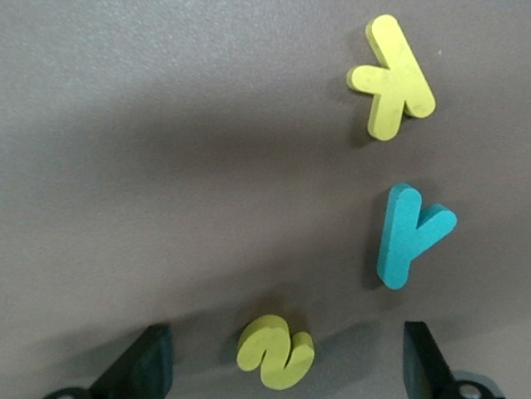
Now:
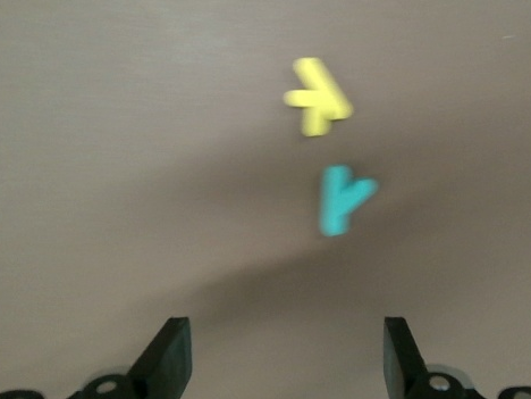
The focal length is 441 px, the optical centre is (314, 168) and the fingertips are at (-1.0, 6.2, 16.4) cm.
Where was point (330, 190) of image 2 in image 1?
[397, 222]
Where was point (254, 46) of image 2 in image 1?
out of view
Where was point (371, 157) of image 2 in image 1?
[451, 177]
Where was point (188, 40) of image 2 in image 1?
out of view
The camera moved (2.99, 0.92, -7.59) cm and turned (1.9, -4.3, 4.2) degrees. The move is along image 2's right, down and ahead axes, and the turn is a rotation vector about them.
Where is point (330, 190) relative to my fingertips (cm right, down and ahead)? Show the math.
Match in image 1: (397, 222)
Lens distortion: small
Corrected for the turn = (397, 222) rotated by (-1.9, 4.3, -4.2) degrees = (437, 230)
Shift in x = 437 - 330 = 107 px
Pixels from centre = 437 - 314 = 123 px
Depth = (focal length · move right - pixels from centre · move ahead) / shift = (441 · 2.99 - 123 · (-7.59)) / 107 = (1318.59 - (-933.57)) / 107 = 2252.16 / 107 = 21.0 cm
Right of the camera = (x - centre x) · depth / focal length = (330 - 314) · 21.0 / 441 = 0.8 cm
Down from the camera = (y - centre y) · depth / focal length = (190 - 168) · 21.0 / 441 = 1.0 cm
From the fingertips = (right, down, depth) - fingertips = (0.8, 1.0, 21.0) - (-1.0, 6.2, 16.4) = (1.8, -5.2, 4.6) cm
Between the fingers? no
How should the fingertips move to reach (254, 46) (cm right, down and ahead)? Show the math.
Match in image 1: out of view, so can't triangulate
Depth by eye ≈ 20.7 cm
Right of the camera = (x - centre x) · depth / focal length = (254 - 314) · 20.7 / 441 = -2.8 cm
Down from the camera = (y - centre y) · depth / focal length = (46 - 168) · 20.7 / 441 = -5.7 cm
From the fingertips = (right, down, depth) - fingertips = (-2.8, -5.7, 20.7) - (-1.0, 6.2, 16.4) = (-1.8, -11.9, 4.3) cm
Between the fingers? no
